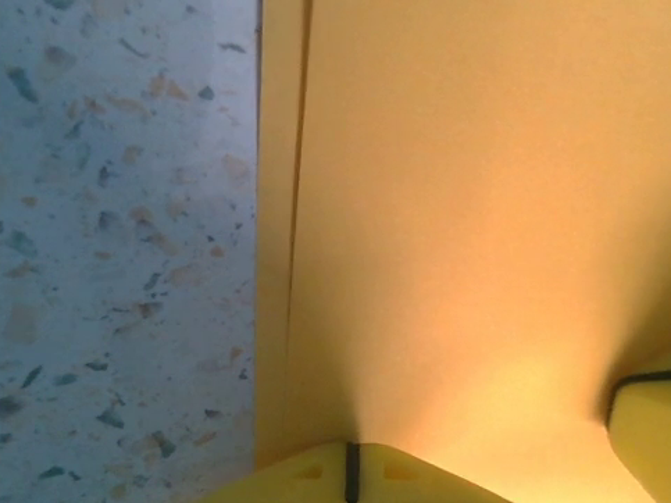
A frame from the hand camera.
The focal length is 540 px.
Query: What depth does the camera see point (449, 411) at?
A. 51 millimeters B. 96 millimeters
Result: B. 96 millimeters
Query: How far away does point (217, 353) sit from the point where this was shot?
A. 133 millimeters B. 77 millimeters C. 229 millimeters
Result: B. 77 millimeters
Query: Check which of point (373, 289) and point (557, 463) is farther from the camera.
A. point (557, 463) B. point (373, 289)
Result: A. point (557, 463)
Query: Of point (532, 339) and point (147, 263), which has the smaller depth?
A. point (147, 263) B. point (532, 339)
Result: A. point (147, 263)
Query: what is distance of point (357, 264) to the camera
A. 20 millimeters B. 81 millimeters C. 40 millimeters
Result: B. 81 millimeters
